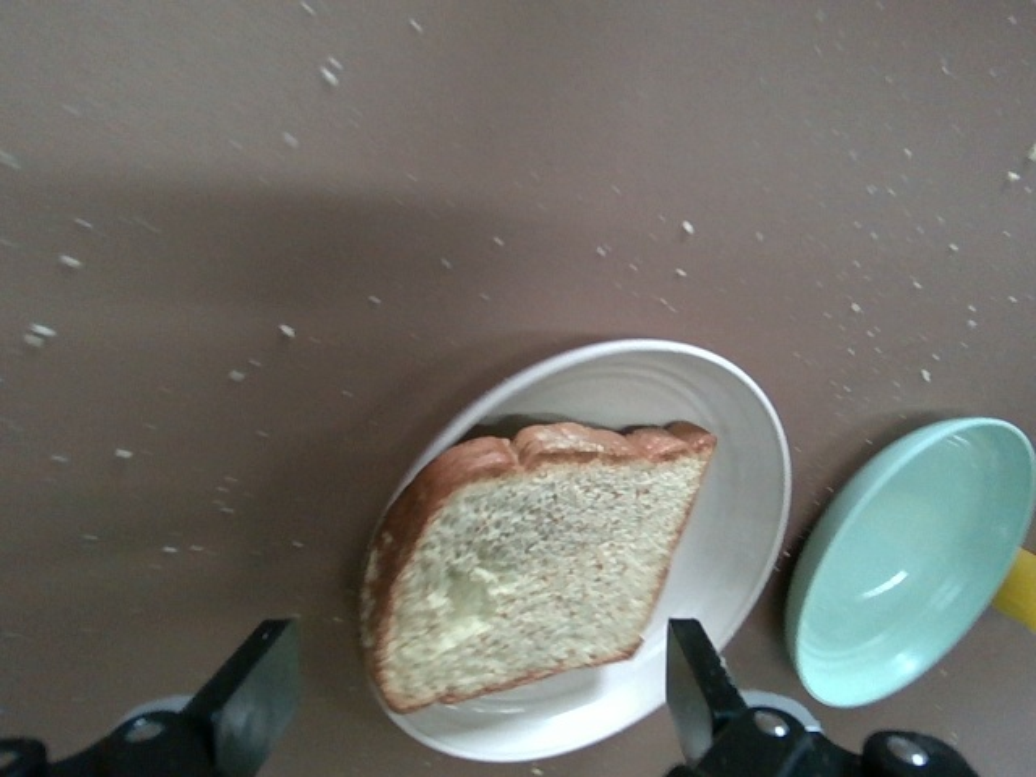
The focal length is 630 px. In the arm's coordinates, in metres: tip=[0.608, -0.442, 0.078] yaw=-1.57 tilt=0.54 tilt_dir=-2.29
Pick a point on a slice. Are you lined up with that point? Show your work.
Slice: at (520, 557)
Where the gripper would land: (439, 548)
Offset right in the image ≈ 0.031 m
Offset up in the image ≈ -0.019 m
Image right, in the arm's axes = (cos(yaw), sin(yaw)) = (cos(-1.57), sin(-1.57)) = (0.001, -1.000)
Image up, in the arm's axes = (-sin(yaw), cos(yaw)) = (1.000, 0.001)
Move = offset right · image right + offset up · image up = 0.031 · (0.001, -1.000) + (-0.019) · (1.000, 0.001) = (-0.019, -0.031) m
Goal = tip + move = (0.608, -0.442) + (-0.019, -0.031) = (0.589, -0.473) m
Distance to move = √((-0.019)² + (-0.031)²) = 0.036 m
Lined up (within 0.02 m)? 0.036 ≥ 0.02, so no
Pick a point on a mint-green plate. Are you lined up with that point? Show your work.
Mint-green plate: at (912, 549)
Where the gripper would land: (439, 548)
Offset right in the image ≈ 0.325 m
Offset up in the image ≈ -0.143 m
Image right, in the arm's axes = (cos(yaw), sin(yaw)) = (cos(-1.57), sin(-1.57)) = (0.001, -1.000)
Image up, in the arm's axes = (-sin(yaw), cos(yaw)) = (1.000, 0.001)
Move = offset right · image right + offset up · image up = 0.325 · (0.001, -1.000) + (-0.143) · (1.000, 0.001) = (-0.143, -0.325) m
Goal = tip + move = (0.608, -0.442) + (-0.143, -0.325) = (0.465, -0.767) m
Distance to move = √((-0.143)² + (-0.325)²) = 0.355 m
Lined up (within 0.02 m)? 0.355 ≥ 0.02, so no
